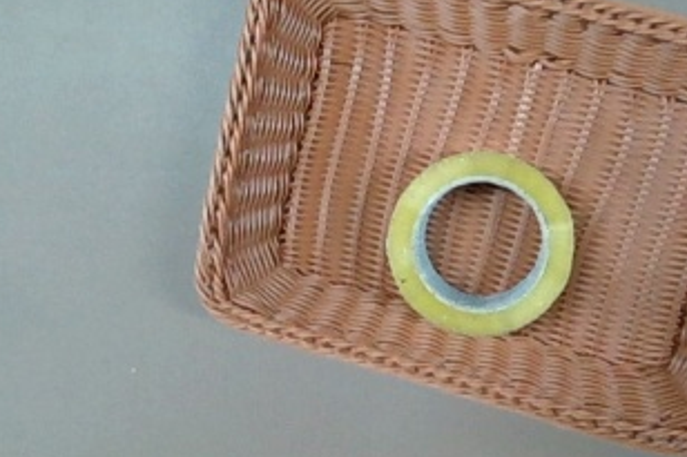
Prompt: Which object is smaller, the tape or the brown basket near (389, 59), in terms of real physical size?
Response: the tape

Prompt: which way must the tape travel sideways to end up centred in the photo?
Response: left

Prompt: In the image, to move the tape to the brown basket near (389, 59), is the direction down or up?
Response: up

